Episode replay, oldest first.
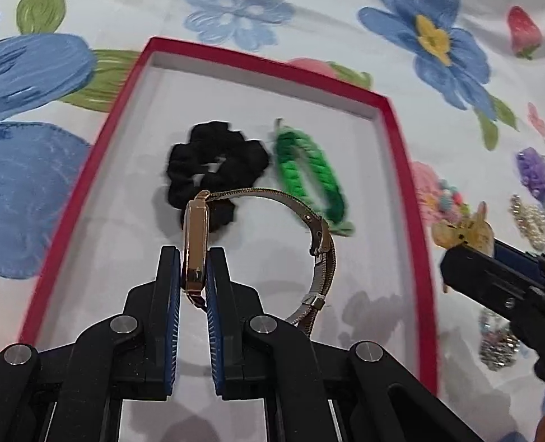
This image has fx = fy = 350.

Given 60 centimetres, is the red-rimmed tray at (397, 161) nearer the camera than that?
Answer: Yes.
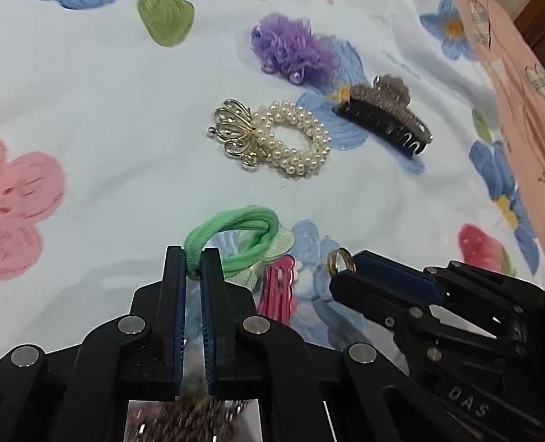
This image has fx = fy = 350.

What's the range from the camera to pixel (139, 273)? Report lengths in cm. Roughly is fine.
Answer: 15 centimetres.
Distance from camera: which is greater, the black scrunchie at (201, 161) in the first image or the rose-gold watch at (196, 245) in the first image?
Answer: The black scrunchie.
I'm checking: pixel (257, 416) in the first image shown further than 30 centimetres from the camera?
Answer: No.
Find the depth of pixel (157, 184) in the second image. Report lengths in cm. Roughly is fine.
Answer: 18 centimetres.
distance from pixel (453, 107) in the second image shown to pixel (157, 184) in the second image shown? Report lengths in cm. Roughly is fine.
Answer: 47 centimetres.
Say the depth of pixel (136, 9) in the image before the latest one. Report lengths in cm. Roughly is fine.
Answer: 26 centimetres.
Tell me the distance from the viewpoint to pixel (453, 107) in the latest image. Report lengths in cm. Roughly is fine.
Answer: 46 centimetres.
